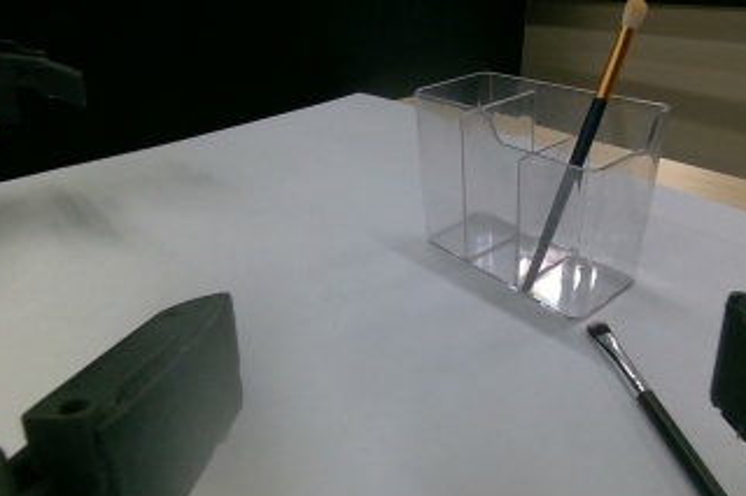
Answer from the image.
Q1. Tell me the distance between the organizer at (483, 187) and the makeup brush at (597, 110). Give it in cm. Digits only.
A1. 6.9

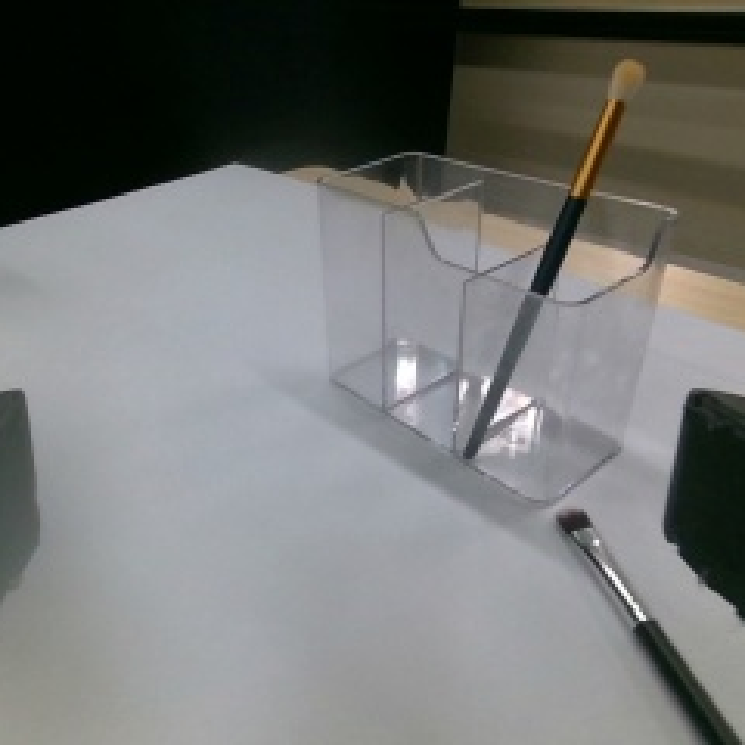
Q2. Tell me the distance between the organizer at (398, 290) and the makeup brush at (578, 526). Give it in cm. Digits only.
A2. 10.8

